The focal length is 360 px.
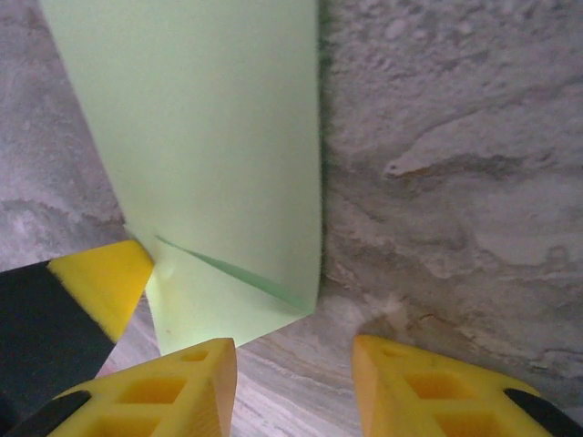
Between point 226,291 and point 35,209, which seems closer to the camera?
point 226,291

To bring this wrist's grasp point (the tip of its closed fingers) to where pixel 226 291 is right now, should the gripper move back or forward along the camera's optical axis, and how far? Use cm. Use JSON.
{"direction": "forward", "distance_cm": 2.5}

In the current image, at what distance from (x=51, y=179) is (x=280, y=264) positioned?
16.6cm

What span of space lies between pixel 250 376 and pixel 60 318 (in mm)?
70

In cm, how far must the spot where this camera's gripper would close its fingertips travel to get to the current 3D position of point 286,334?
1.8

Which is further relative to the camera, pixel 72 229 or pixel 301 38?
pixel 72 229

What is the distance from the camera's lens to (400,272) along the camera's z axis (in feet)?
0.246

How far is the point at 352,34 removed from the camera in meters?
0.061

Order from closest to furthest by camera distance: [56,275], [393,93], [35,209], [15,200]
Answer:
[393,93], [56,275], [35,209], [15,200]

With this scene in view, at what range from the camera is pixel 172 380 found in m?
0.071

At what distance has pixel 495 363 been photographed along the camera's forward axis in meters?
0.069

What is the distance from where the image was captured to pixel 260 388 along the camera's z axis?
0.137 meters

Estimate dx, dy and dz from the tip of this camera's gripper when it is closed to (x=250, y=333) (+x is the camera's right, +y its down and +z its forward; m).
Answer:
(-0.015, 0.003, 0.025)

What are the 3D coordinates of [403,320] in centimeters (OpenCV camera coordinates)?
(2.5, 2.3, 8.0)

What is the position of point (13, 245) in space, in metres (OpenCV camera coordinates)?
(-0.279, 0.026, 0.351)

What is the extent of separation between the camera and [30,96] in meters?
0.166

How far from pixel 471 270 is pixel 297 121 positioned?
45mm

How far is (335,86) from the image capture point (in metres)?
0.067

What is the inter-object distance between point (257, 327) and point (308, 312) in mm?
26

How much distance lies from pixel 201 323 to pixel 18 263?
1.145ft

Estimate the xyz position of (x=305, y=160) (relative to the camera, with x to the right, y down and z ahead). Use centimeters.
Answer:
(0.3, -1.3, 7.8)

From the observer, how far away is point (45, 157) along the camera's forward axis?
187 millimetres

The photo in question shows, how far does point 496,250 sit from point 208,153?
0.235 ft

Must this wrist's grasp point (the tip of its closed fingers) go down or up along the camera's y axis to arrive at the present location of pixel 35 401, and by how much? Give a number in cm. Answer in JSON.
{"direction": "down", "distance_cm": 1.9}

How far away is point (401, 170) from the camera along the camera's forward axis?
0.216 feet

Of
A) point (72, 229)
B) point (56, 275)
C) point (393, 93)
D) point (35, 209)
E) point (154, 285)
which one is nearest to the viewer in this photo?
point (393, 93)

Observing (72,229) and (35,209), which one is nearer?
(72,229)
